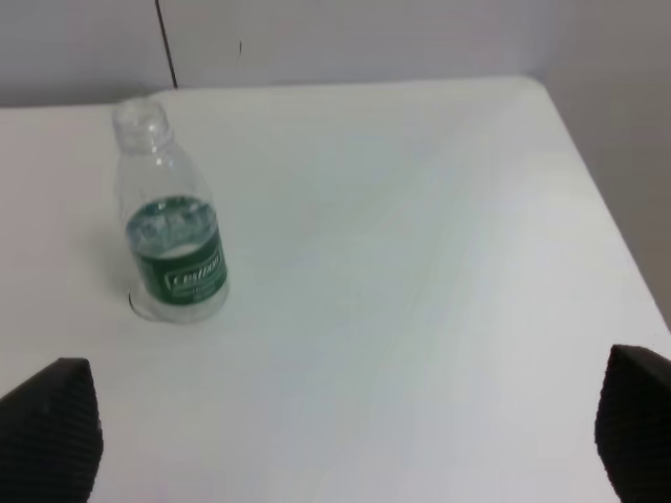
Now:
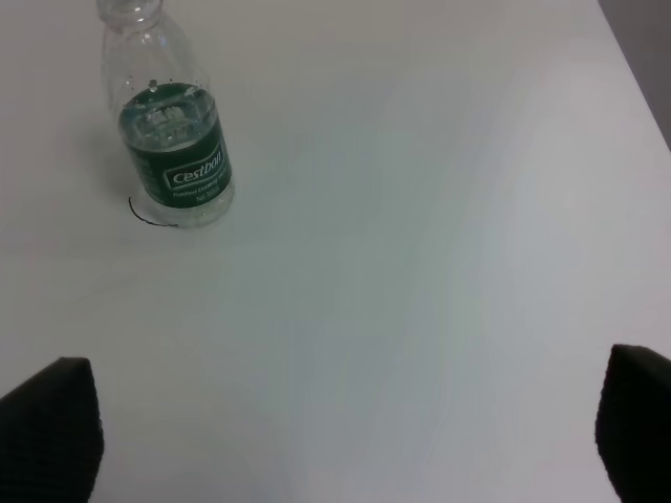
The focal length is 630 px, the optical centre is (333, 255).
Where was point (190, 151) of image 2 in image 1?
[190, 256]
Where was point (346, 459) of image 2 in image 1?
out of view
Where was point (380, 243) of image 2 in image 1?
[362, 341]
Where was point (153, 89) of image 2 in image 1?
[161, 204]
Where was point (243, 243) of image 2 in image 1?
[235, 339]
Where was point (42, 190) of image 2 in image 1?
[48, 286]
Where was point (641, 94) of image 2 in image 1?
[602, 207]
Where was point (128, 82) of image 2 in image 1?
[139, 196]
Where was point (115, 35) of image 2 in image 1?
[130, 158]
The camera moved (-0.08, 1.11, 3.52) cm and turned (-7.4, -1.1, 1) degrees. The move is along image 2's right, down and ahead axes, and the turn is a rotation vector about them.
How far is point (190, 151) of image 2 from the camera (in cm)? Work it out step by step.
Match in image 1: (190, 256)
Lens distortion: small
With the camera's turn undone = (190, 256) rotated by (7.4, 1.1, -1) degrees = (201, 177)
Shift in y = 177 - 151 = 26 px
Pixels from centre = 177 - 255 = -78 px
Depth = (focal length × move down - pixels from centre × move ahead) / shift = (630 × 1.11 - (-78) × 3.52) / 26 = (699.3 - (-274.56)) / 26 = 973.86 / 26 = 37.5 cm
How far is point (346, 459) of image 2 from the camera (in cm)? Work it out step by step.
Match in image 1: out of view, so can't triangulate
Depth by eye ≈ 34.2 cm
